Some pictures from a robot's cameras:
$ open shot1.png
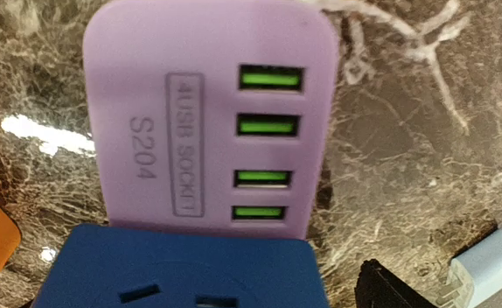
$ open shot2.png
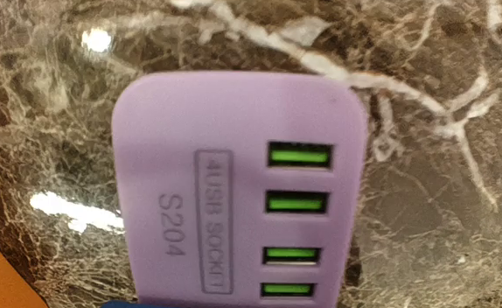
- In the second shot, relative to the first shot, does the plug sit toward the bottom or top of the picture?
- bottom
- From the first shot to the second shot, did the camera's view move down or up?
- up
